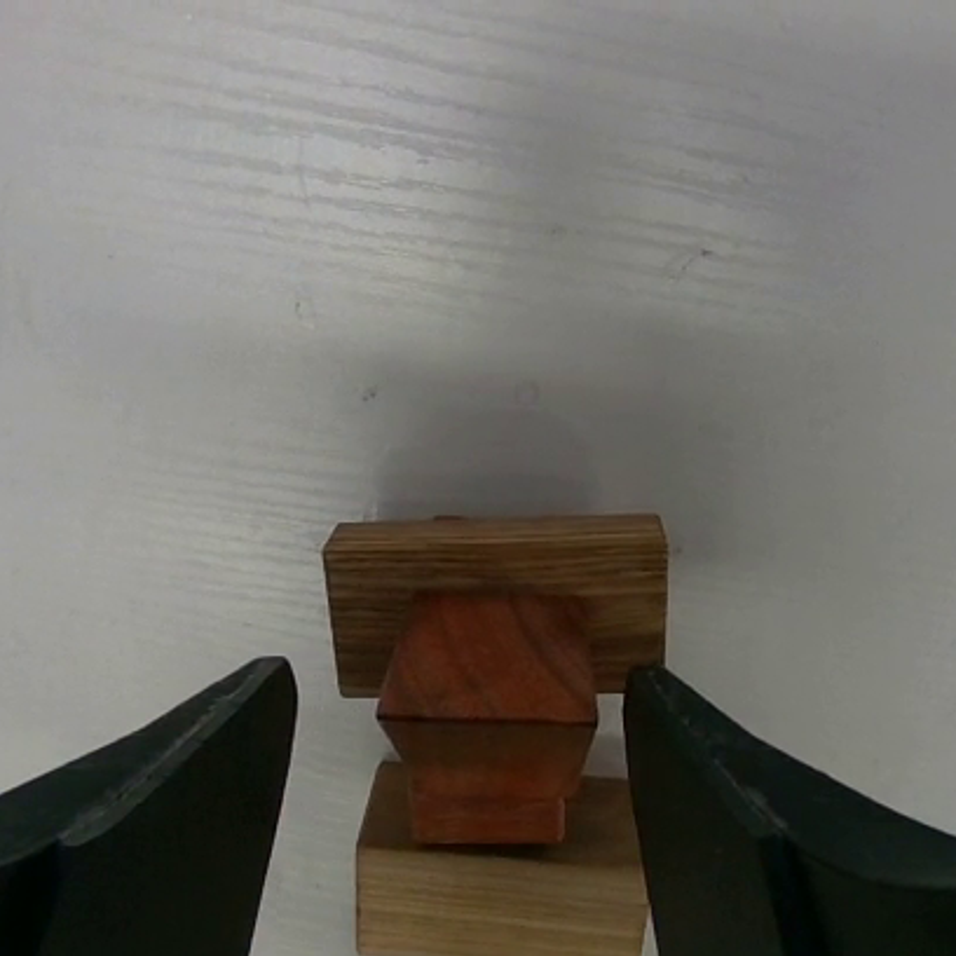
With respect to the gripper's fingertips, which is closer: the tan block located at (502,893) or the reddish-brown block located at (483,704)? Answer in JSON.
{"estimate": "reddish-brown block"}
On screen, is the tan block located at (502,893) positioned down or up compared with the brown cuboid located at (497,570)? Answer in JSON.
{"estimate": "down"}
